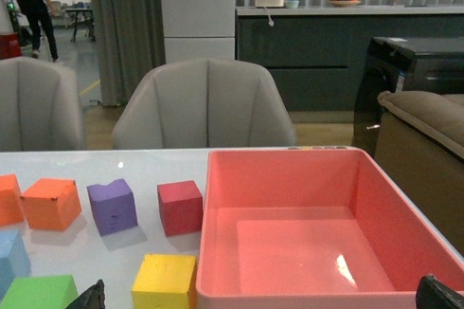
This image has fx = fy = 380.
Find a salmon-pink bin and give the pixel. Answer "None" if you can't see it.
(308, 303)

